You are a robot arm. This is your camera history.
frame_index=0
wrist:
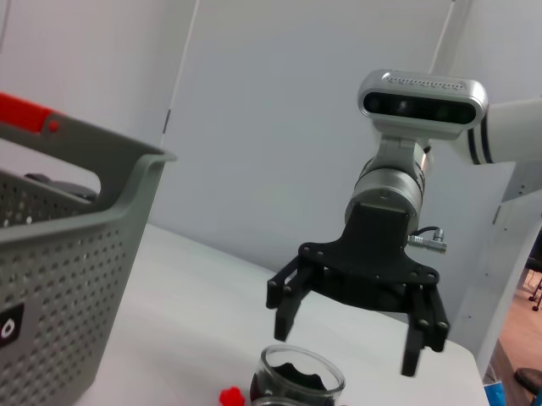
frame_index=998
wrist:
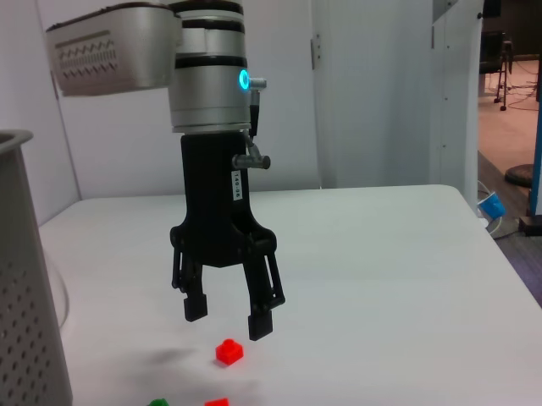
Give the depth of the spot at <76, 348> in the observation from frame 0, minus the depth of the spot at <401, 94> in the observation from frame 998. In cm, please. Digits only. -46.5
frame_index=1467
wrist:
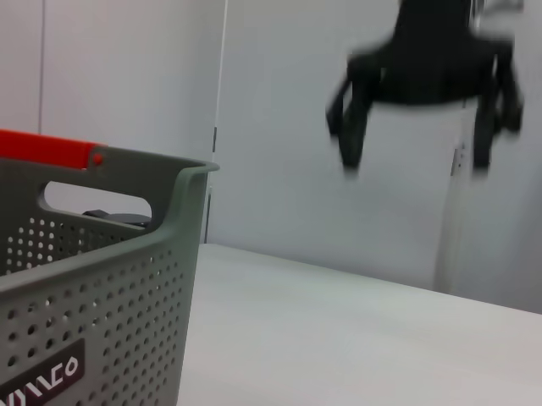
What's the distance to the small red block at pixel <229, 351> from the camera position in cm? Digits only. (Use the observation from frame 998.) 39.0
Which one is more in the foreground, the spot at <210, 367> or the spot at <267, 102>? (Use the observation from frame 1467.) spot at <210, 367>
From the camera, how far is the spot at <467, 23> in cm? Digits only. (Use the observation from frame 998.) 153.1
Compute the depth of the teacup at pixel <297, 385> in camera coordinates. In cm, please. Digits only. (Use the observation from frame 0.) 41.7
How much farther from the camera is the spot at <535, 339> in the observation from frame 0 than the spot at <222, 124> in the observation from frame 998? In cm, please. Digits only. 318.1
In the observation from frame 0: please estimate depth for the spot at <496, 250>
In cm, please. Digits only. 163.6
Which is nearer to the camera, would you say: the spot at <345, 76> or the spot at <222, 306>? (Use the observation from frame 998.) spot at <222, 306>
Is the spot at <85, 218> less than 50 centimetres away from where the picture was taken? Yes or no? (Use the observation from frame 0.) Yes
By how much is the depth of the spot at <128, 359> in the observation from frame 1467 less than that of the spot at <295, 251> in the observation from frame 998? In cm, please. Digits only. 27.6
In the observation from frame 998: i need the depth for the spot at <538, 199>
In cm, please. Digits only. 226.0
